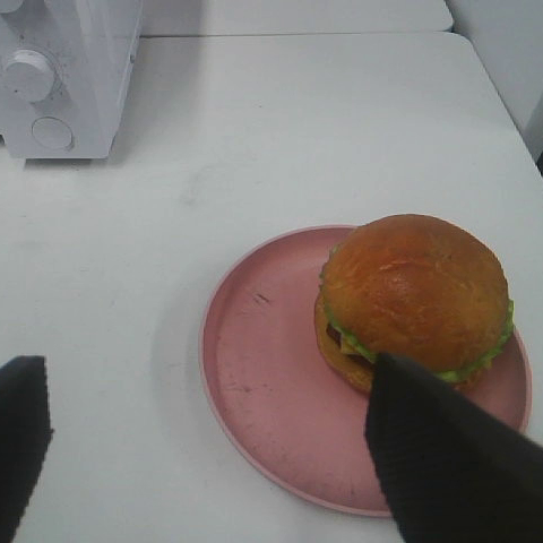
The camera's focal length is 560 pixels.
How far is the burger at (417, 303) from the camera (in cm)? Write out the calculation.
Real span: about 11.5 cm
Endpoints: (314, 306), (512, 301)
Span in the image = sqrt((512 - 314)^2 + (306 - 301)^2) = 198 px
Distance from the camera = focal length * real span / span in the image = 560 * 11.5 / 198 = 32.5 cm
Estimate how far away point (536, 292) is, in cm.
42.8
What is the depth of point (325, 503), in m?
0.31
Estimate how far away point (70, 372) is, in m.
0.40
